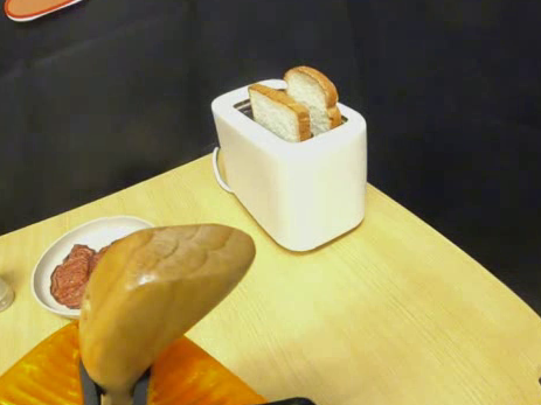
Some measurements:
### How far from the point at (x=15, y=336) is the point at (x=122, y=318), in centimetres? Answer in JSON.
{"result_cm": 44.3}

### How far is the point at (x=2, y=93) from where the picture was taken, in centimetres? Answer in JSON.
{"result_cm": 47.1}

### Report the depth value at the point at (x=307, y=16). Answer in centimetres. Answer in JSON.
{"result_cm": 67.4}

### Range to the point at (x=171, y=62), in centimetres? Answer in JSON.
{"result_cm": 59.7}

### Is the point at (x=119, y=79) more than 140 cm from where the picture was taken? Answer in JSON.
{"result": false}

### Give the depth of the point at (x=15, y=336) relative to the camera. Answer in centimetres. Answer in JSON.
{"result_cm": 37.9}

